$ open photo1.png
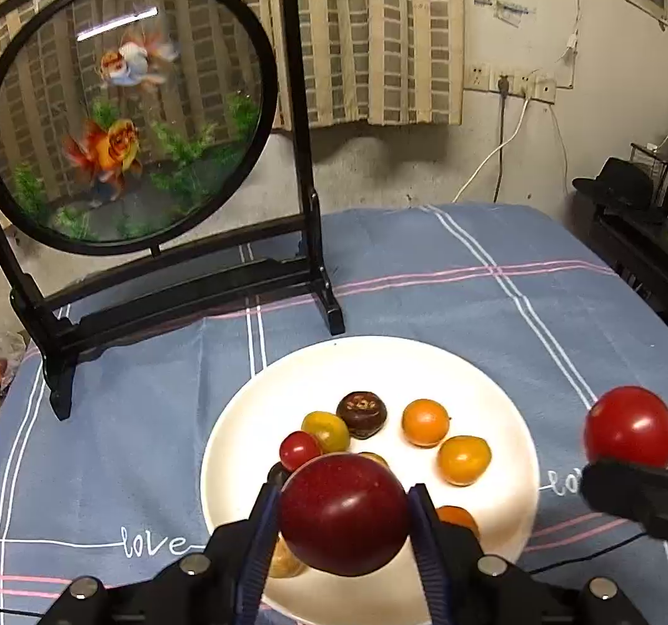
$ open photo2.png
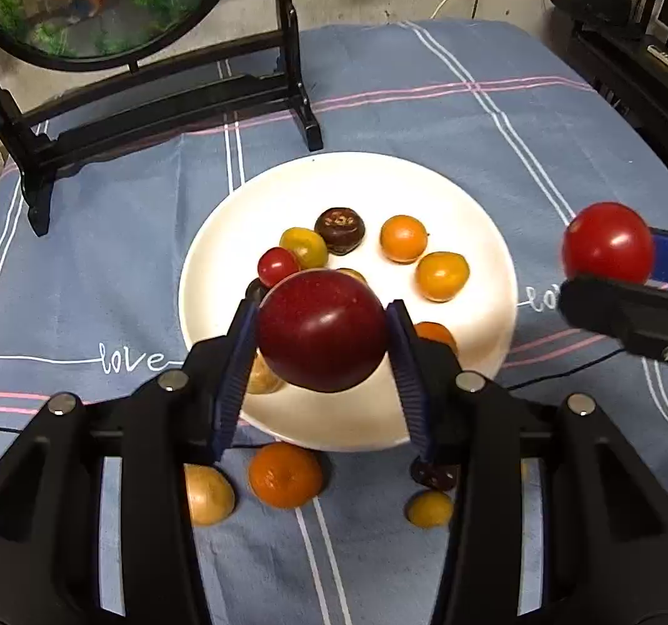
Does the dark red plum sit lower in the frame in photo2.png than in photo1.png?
no
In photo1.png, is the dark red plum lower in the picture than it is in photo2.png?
yes
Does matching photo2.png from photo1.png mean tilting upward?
no
